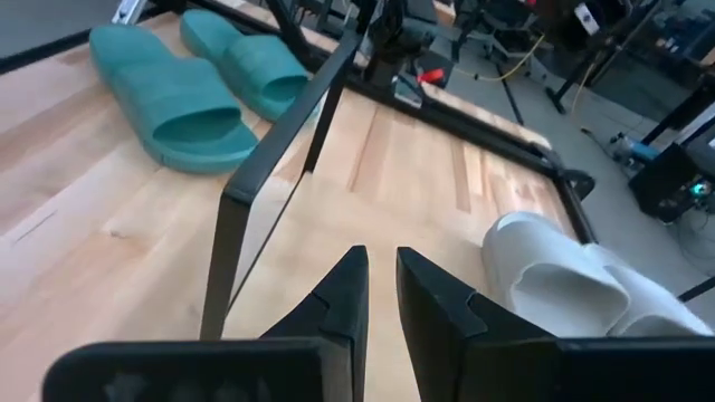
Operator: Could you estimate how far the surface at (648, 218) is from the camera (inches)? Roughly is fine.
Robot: 114 in
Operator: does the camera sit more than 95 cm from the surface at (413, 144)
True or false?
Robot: false
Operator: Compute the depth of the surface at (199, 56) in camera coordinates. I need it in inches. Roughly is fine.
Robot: 20 in
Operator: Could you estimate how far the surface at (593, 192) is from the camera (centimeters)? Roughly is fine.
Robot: 287 cm
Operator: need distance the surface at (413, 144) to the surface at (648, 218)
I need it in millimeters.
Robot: 3260 mm
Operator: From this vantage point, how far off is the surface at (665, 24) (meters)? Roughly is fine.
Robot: 3.78 m
